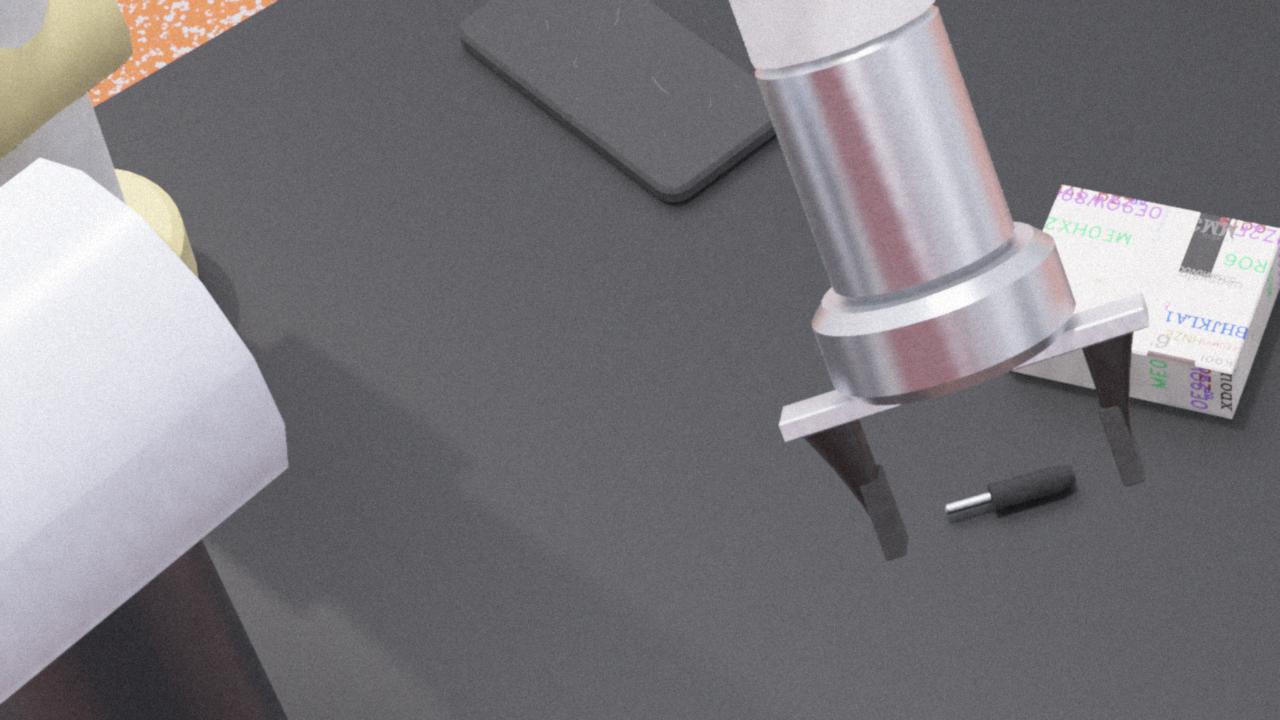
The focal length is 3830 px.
The range from the camera to the plug at pixel column 1019, row 488 is 144cm.
Between the point at column 959, row 438 and the point at column 895, row 294, the one that lies farther from the camera is the point at column 959, row 438.
The distance from the camera to the box at pixel column 1183, row 287 is 146cm.
The range from the camera to the point at column 890, row 673 is 140cm.
The camera sees the point at column 724, row 119 at a depth of 158cm.
The depth at the point at column 601, row 563 is 145cm.
The segment joining the point at column 890, row 673 and the box at pixel column 1183, row 287 has a length of 19cm.
